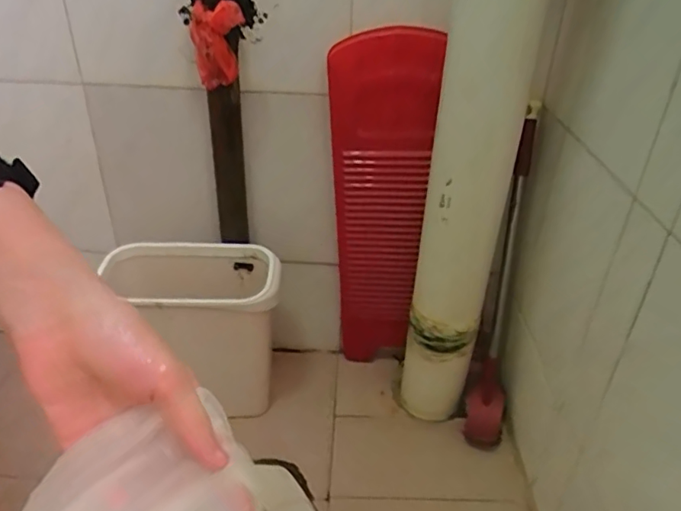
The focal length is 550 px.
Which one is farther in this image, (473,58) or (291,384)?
(291,384)

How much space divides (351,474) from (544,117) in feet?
2.079

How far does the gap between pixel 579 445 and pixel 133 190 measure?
29.41 inches

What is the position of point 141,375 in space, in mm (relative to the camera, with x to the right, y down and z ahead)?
(-107, 65, 297)

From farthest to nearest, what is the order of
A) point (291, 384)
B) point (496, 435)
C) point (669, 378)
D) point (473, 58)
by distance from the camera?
point (291, 384)
point (496, 435)
point (473, 58)
point (669, 378)

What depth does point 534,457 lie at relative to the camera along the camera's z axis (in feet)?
2.678

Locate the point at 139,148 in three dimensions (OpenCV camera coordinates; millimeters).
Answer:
(-314, -168, 864)

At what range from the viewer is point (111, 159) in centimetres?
87.2

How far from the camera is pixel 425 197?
0.832 m

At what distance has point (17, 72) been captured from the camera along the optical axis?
2.630 ft

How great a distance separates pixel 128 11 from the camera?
2.528ft

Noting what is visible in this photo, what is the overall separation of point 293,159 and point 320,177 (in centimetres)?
5.3

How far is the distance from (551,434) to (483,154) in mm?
399

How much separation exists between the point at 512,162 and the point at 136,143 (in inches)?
22.43

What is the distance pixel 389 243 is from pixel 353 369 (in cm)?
28.0

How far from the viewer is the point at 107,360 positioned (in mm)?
293

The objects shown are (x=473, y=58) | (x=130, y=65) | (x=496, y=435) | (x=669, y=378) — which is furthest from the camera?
(x=496, y=435)

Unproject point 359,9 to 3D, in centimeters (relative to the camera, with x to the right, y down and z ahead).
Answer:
(2.6, -34.1, 76.5)

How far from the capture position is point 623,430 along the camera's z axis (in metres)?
0.582

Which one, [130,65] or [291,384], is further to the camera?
[291,384]

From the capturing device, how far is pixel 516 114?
0.754 metres

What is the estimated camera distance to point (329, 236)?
3.092 ft

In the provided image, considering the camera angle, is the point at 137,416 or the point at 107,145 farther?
the point at 107,145
